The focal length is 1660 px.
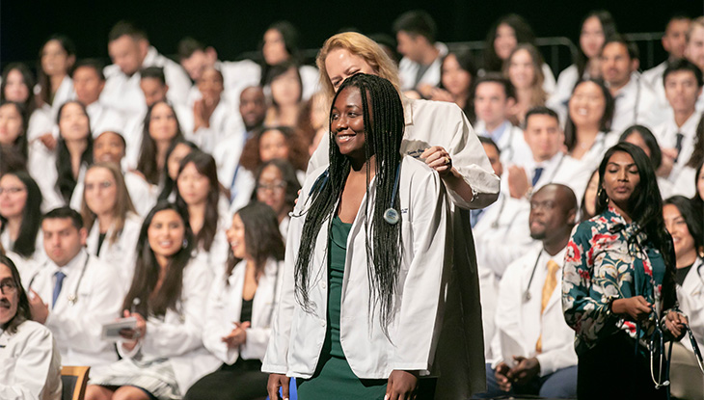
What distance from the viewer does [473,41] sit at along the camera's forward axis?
573 inches

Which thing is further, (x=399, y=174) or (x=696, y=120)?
(x=696, y=120)

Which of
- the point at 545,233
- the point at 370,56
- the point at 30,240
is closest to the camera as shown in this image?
the point at 370,56

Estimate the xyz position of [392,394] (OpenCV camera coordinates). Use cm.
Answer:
(10, 51, 434)

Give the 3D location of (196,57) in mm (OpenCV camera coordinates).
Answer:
(-1542, -1413, 16437)

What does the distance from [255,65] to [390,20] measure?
67.3 inches

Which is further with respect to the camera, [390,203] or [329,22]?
[329,22]

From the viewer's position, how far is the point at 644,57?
13.6 metres

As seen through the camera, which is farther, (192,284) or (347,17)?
(347,17)

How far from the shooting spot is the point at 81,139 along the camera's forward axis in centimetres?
1538

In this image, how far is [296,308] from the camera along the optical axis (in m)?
4.80

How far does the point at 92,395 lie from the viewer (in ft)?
33.1

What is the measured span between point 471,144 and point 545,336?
187 inches

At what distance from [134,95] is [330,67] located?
10678mm

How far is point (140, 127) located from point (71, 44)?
1.65 metres

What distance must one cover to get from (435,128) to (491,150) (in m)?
6.20

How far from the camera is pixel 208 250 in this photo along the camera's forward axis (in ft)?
41.4

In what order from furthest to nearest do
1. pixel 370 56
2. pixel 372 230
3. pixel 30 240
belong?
pixel 30 240, pixel 370 56, pixel 372 230

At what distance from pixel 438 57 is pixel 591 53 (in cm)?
160

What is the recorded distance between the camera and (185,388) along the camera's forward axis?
10.6 meters

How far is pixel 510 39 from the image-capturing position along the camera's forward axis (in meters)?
13.9

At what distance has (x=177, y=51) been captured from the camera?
1667 centimetres

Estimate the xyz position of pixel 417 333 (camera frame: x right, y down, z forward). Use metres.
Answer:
(0.17, 0.36, 4.44)
